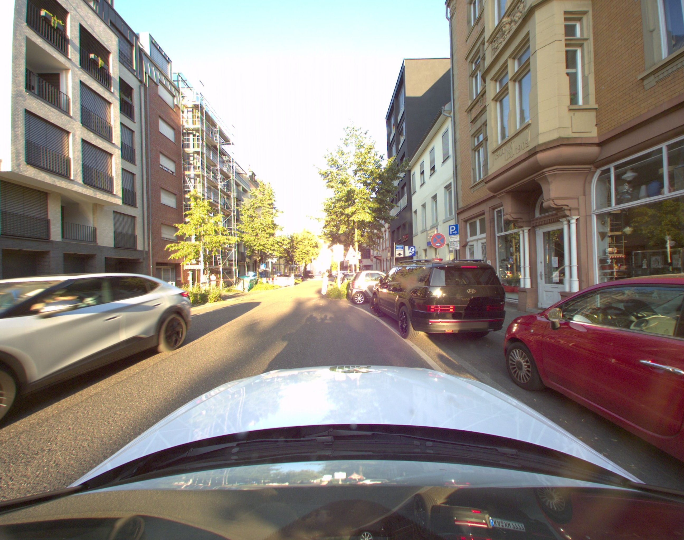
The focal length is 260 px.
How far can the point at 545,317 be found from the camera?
9.25 feet

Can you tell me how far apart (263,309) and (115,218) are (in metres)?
13.3

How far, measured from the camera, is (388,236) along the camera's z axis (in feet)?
108

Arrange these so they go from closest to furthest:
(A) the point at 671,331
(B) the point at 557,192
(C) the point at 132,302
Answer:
(A) the point at 671,331 < (C) the point at 132,302 < (B) the point at 557,192

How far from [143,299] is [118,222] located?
16.2 metres

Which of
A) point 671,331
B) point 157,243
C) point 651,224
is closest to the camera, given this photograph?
point 671,331

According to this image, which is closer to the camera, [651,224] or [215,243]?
[651,224]

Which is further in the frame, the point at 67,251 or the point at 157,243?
the point at 157,243

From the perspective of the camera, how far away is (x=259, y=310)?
32.9ft

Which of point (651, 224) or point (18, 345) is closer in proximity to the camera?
point (18, 345)

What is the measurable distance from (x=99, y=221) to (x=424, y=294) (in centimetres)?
1869

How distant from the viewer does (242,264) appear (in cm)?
3603

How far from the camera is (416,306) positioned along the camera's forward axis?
513 cm

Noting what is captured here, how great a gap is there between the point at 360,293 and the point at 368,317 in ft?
12.4

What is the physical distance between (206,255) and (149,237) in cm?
578

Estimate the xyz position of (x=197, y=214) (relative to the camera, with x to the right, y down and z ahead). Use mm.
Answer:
(-8237, -2948, 14144)

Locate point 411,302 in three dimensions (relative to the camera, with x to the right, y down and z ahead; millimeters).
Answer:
(1337, 688, 5327)

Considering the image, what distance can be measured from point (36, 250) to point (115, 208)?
16.6ft

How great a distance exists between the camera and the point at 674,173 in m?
5.12

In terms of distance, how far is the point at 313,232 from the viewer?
2762 inches

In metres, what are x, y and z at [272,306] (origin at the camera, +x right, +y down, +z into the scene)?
(-3.34, 1.69, 11.55)

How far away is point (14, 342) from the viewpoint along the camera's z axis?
270 cm

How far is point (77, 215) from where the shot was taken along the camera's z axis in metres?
14.4
